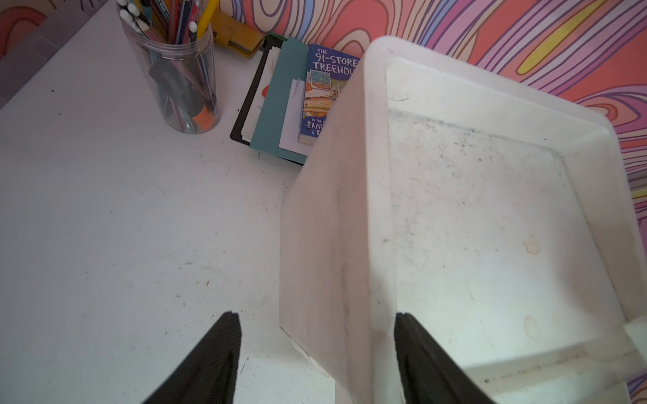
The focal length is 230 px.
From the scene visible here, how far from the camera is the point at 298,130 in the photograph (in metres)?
0.389

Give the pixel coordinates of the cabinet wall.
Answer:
(322, 227)

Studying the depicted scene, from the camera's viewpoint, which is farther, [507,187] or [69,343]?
[69,343]

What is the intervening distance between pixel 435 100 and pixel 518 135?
0.109 meters

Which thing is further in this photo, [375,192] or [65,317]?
[65,317]

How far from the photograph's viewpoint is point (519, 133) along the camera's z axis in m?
0.207

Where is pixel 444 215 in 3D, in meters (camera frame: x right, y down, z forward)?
(0.082, 0.011, 0.155)

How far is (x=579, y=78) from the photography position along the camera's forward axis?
1.373ft

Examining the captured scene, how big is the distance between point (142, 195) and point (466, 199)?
0.380m

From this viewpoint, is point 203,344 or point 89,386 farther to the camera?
point 89,386

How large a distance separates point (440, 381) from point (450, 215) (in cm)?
11.6

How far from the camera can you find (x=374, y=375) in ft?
0.307

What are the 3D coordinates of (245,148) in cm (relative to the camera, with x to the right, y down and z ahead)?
(-13.2, -7.8, 37.7)

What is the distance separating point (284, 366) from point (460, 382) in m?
0.305

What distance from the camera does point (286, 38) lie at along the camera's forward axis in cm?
45.7

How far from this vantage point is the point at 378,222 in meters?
0.108

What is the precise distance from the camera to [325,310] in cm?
14.9

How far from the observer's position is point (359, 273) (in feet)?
0.359
